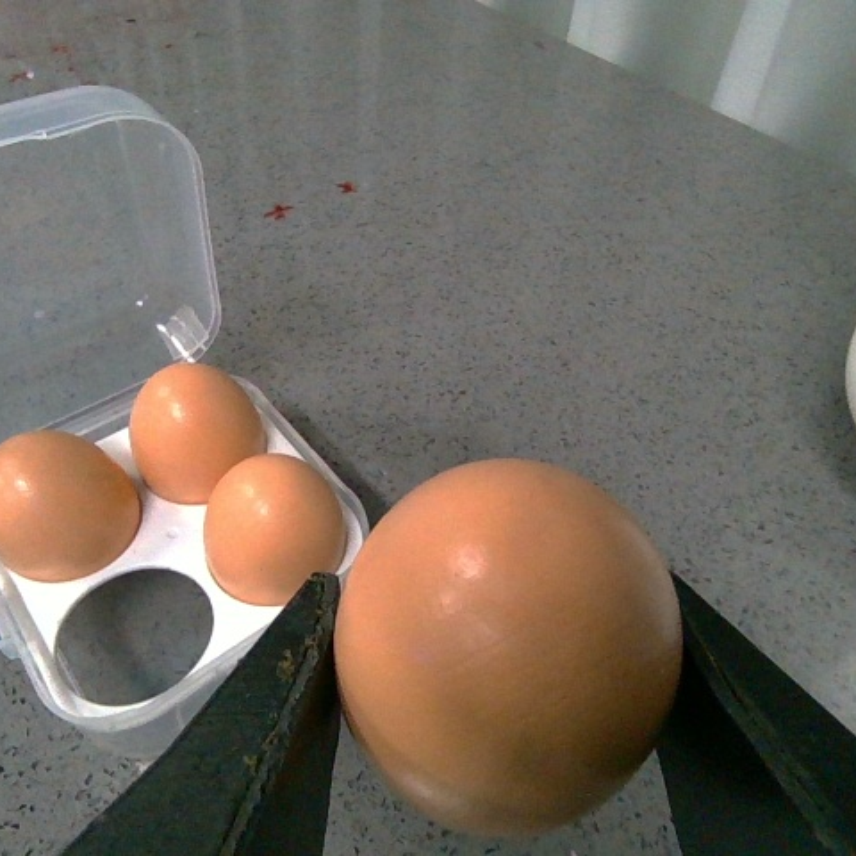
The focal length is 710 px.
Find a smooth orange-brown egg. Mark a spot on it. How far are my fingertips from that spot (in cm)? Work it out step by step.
Where the fingertips would meet: at (474, 596), depth ≈ 10.0 cm
Smooth orange-brown egg: at (510, 632), depth ≈ 7.1 cm
Ahead = object depth − fingertip depth = 7.1 − 10.0 = -2.9 cm
Right of the fingertips ≈ 0.1 cm
Down from the fingertips ≈ -0.3 cm
Distance = √(ahead² + right² + down²) = √((-2.9)² + 0.1² + (-0.3)²) = 2.9 cm
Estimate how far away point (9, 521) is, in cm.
18.6
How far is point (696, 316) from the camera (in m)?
0.34
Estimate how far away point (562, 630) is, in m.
0.07
